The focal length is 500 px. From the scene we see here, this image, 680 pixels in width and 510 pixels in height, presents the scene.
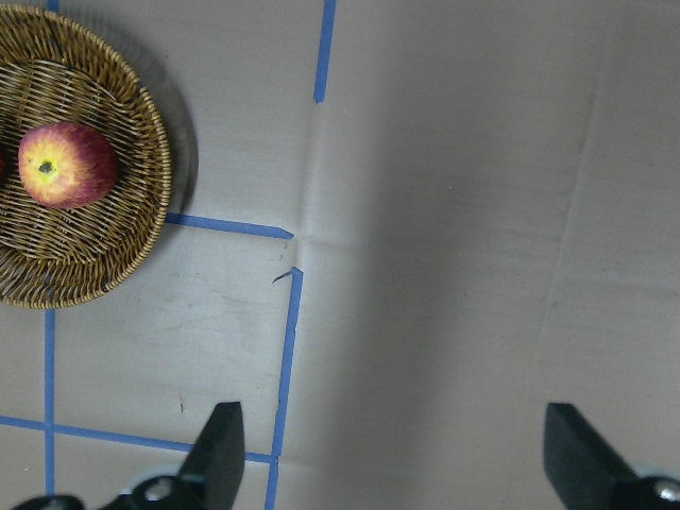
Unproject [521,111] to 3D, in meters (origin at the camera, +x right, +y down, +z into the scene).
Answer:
(0.148, -0.124, 0.429)

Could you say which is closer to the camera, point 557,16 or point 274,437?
point 557,16

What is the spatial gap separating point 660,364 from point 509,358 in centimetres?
15.1

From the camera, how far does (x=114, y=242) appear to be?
457mm

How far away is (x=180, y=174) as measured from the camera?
1.476 feet

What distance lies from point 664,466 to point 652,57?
1.357ft

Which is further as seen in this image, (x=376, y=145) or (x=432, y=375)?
(x=432, y=375)

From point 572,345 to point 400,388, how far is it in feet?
0.571

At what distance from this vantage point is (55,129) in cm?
37.9

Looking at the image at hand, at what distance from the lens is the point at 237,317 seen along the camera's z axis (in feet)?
1.589

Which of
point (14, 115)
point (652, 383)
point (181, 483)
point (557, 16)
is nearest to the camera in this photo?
point (181, 483)

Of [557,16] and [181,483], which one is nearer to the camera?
[181,483]

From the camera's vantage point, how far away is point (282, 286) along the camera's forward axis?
1.561 ft

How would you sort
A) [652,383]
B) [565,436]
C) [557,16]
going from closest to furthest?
[565,436]
[557,16]
[652,383]

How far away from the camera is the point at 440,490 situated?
1.754 feet

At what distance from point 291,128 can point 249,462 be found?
0.349m

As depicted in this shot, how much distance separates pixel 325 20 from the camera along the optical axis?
414 millimetres

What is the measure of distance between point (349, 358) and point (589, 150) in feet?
0.962

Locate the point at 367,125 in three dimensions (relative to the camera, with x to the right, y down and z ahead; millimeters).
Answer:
(16, -113, 435)

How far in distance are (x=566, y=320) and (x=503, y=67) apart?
243mm

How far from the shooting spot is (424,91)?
1.400ft

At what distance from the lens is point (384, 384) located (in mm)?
501

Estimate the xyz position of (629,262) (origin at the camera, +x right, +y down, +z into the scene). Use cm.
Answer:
(26.2, 0.7, 46.4)
